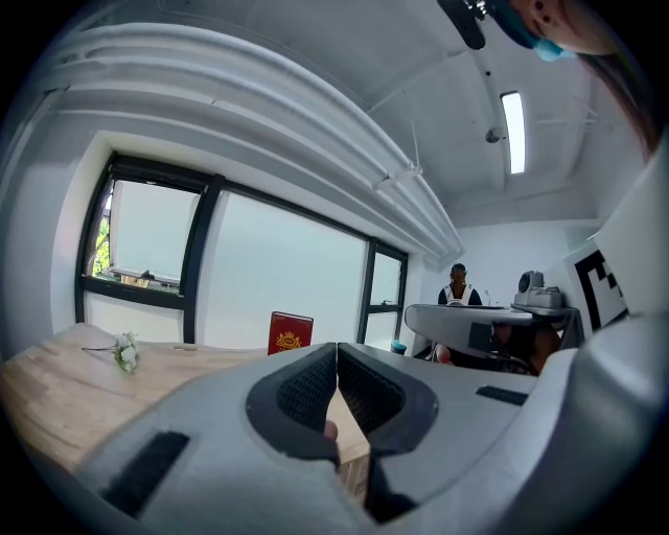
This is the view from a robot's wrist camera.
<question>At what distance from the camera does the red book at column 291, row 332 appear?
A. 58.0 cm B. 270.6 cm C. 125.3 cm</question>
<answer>A</answer>
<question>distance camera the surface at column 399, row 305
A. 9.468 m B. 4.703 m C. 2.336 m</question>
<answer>C</answer>
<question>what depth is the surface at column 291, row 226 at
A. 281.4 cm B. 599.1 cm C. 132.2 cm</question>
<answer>C</answer>
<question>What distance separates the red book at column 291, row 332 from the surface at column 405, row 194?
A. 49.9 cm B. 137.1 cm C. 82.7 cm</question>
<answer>B</answer>
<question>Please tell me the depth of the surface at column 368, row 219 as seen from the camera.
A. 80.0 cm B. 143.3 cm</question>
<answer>B</answer>
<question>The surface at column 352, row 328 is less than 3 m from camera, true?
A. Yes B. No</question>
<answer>A</answer>
